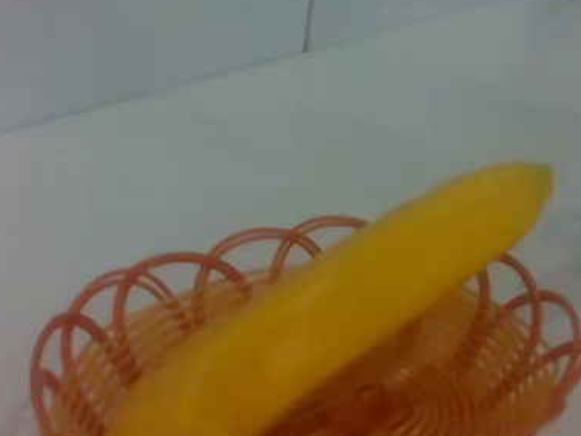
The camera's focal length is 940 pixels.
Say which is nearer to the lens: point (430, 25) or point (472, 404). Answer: Point (472, 404).
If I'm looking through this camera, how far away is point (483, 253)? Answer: 0.306 metres.
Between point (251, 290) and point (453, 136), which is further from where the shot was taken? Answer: Point (453, 136).
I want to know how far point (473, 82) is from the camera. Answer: 0.642 metres.
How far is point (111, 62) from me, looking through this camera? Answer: 0.521 metres.
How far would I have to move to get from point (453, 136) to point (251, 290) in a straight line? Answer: 0.267 metres.
